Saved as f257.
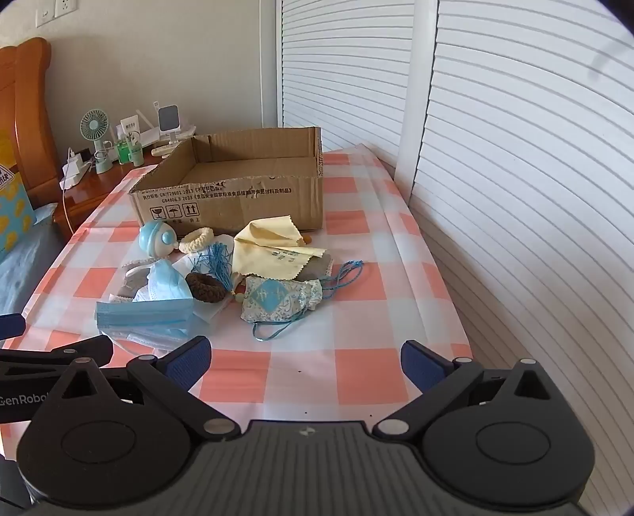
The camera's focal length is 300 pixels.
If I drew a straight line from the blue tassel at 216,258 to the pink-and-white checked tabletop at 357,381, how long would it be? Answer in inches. roughly 8.0 in
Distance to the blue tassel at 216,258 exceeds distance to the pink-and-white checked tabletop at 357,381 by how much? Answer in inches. roughly 4.1 in
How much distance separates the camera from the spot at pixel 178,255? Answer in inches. roughly 13.5 in
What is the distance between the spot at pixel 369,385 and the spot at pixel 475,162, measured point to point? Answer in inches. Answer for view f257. roughly 12.7 in
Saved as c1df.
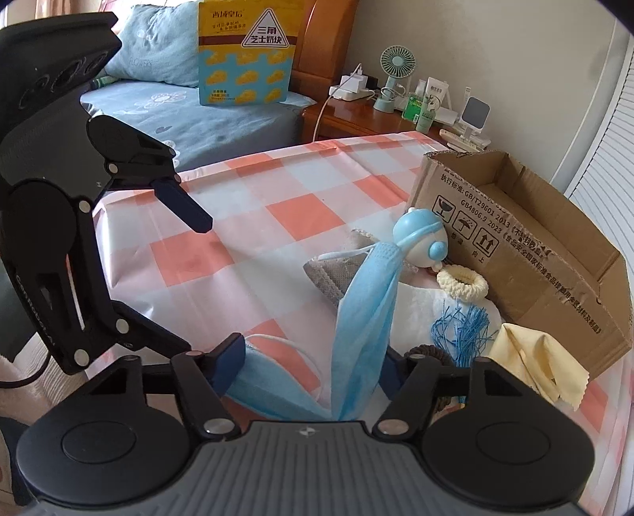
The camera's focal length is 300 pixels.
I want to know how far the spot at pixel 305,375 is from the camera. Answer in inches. roughly 6.5 in
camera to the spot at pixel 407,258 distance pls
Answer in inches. roughly 9.0 in
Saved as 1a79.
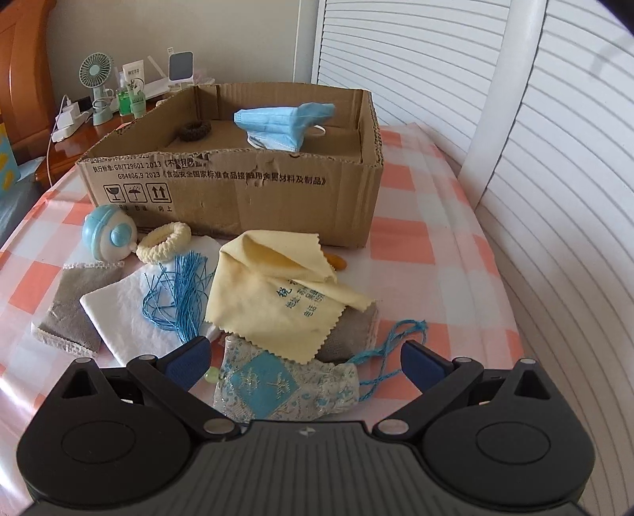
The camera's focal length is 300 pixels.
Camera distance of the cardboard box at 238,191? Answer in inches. roughly 7.6 in
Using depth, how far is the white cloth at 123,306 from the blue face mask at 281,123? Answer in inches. roughly 8.3 in
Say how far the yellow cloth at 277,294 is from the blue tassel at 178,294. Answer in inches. roughly 2.7 in
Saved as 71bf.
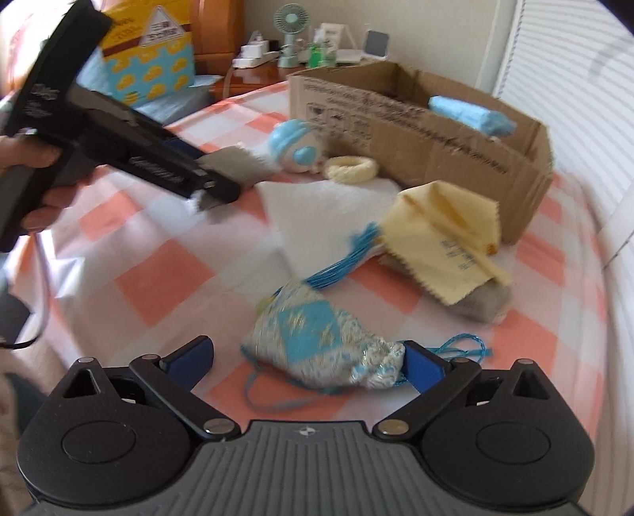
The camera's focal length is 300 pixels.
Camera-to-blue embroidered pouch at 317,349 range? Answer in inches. roughly 5.3 in
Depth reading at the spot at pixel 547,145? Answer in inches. roughly 7.7 in
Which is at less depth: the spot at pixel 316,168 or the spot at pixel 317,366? the spot at pixel 317,366
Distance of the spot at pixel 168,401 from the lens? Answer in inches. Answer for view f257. roughly 2.6 in
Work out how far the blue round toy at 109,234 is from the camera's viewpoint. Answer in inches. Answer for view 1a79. roughly 7.2 in
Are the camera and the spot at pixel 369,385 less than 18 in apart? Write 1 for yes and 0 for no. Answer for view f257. 1
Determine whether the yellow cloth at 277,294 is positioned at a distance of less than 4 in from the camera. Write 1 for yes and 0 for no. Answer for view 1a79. 0
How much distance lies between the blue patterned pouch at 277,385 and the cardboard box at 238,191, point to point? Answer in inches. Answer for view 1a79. roughly 5.1 in
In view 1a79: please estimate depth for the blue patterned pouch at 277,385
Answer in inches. roughly 5.5 in
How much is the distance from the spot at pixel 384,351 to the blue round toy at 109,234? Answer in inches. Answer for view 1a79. roughly 8.3 in
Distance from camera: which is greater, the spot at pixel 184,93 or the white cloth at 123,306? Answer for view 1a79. the spot at pixel 184,93
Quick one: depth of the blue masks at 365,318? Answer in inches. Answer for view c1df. roughly 5.2 in
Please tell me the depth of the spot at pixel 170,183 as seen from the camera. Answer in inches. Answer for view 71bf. roughly 6.3 in
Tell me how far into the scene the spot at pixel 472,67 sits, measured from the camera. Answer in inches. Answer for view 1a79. roughly 11.6 in
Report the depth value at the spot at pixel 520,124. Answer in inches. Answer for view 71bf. roughly 11.6 in
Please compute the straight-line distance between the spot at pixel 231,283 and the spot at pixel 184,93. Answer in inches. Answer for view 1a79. roughly 12.0 in
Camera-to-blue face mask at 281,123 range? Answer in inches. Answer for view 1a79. roughly 10.1 in
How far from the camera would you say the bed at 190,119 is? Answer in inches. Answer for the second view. roughly 22.6 in
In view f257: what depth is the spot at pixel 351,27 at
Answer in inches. roughly 19.3 in
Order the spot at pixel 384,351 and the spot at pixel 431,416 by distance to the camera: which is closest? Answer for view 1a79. the spot at pixel 431,416
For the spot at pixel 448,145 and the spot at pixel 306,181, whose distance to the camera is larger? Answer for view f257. the spot at pixel 448,145
